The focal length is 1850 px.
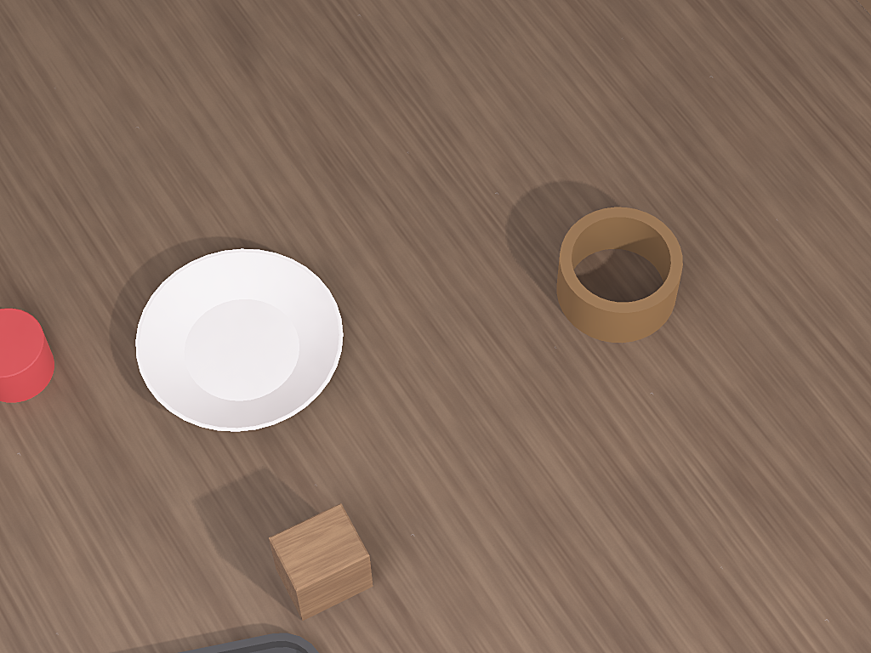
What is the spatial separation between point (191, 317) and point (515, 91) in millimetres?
338

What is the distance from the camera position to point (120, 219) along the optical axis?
1.49 m

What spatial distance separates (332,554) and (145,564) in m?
0.15

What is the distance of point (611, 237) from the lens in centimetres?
146.0

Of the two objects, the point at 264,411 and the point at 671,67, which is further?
the point at 671,67

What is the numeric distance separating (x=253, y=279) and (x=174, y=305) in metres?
0.07

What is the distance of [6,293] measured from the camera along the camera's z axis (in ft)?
4.79

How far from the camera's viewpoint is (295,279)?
1.45 m

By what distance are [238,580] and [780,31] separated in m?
0.66

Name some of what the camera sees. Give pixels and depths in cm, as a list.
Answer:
- block (321, 561): 128.4 cm

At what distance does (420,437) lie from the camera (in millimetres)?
1398

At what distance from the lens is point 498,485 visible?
1.38 m

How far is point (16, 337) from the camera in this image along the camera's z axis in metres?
1.39

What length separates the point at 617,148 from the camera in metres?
1.52

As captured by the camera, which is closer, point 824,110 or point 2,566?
point 2,566

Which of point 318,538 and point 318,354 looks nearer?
point 318,538

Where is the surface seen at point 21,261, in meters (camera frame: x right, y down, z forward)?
(-0.330, -0.052, 1.475)

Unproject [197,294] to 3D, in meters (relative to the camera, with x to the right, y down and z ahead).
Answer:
(-0.186, -0.025, 1.447)
